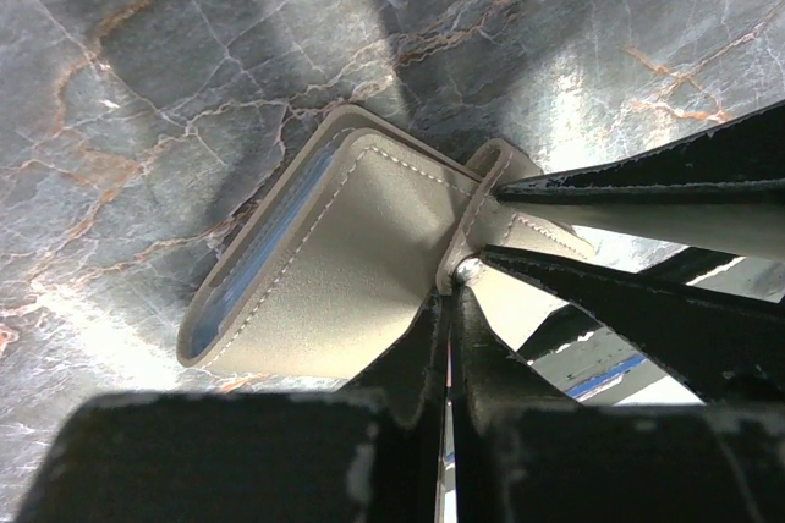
**Straight-line distance, gripper fingertips to the grey-taupe card holder at pixel <322, 266>?**
0.040 m

